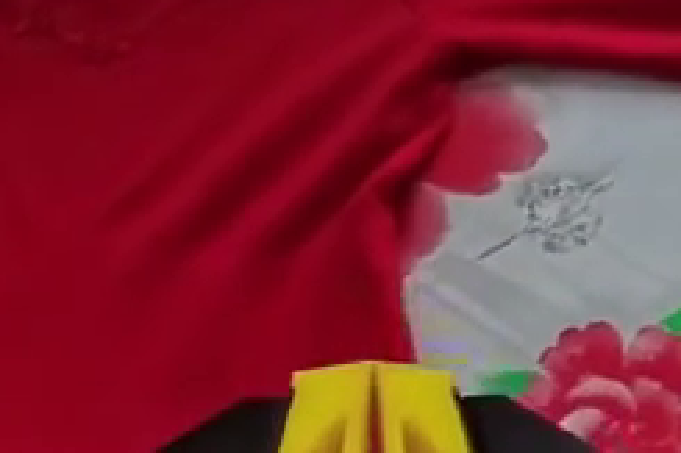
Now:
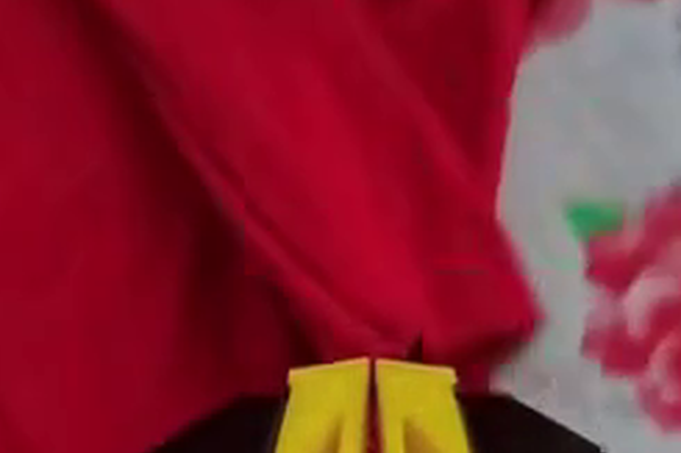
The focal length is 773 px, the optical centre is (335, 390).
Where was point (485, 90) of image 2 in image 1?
[382, 314]
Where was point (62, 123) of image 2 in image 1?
[43, 446]
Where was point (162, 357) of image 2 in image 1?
out of view
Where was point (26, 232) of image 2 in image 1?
out of view
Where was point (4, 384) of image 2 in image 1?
out of view
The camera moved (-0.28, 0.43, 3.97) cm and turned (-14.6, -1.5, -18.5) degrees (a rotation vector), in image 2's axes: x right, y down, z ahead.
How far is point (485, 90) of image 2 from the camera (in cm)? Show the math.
Match in image 1: (382, 314)
Lens distortion: too large to triangulate
Depth by eye ≈ 22.2 cm
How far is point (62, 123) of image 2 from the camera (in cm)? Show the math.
Match in image 1: (43, 446)
Lens distortion: too large to triangulate
Depth by eye ≈ 26.2 cm
